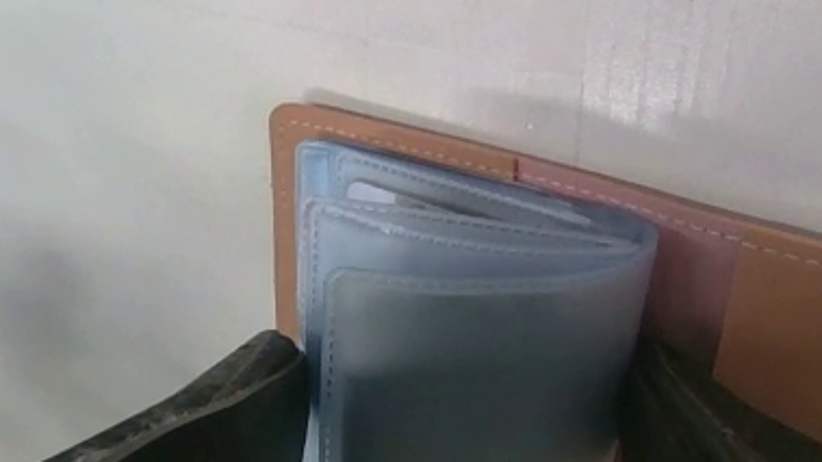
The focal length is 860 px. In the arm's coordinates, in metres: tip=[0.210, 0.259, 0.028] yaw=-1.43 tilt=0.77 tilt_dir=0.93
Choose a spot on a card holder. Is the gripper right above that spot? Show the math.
Card holder: at (469, 306)
Spot straight below the gripper: (469, 363)
Error right in the image ≈ 0.012 m
Error up in the image ≈ 0.021 m
Image right, in the arm's axes = (cos(yaw), sin(yaw)) = (cos(-1.43), sin(-1.43)) = (0.140, -0.990)
Image up, in the arm's axes = (-sin(yaw), cos(yaw)) = (0.990, 0.140)
Move = error right × image right + error up × image up = 0.012 × (0.140, -0.990) + 0.021 × (0.990, 0.140) = (0.022, -0.009) m
Goal = tip + move = (0.210, 0.259) + (0.022, -0.009) = (0.232, 0.250) m
Distance to move = √(0.022² + (-0.009)²) = 0.024 m
Lined up (within 0.02 m)? 0.024 ≥ 0.02, so no
